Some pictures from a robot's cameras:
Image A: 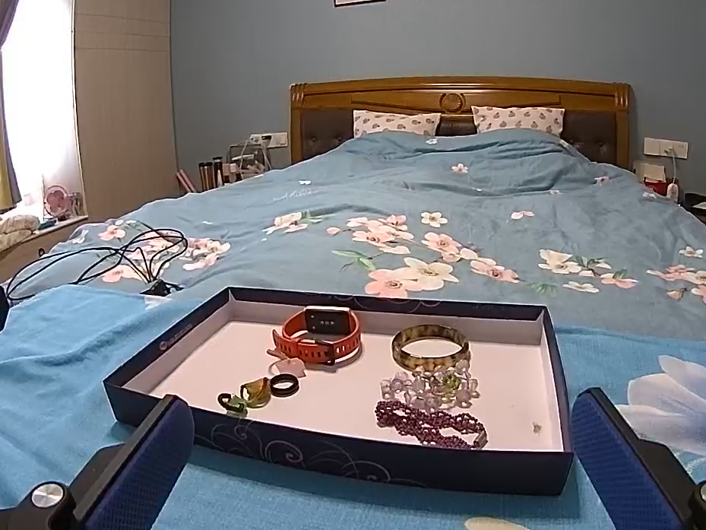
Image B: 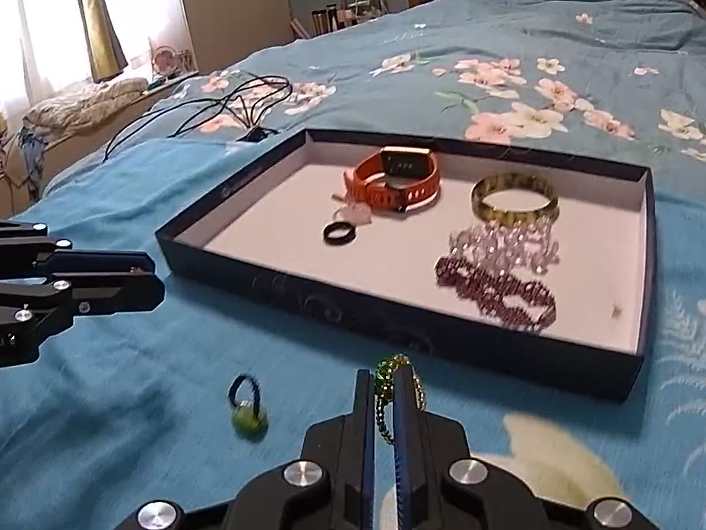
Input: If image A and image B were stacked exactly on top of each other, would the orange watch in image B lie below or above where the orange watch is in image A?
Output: Above
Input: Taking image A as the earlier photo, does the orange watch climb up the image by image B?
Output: Yes
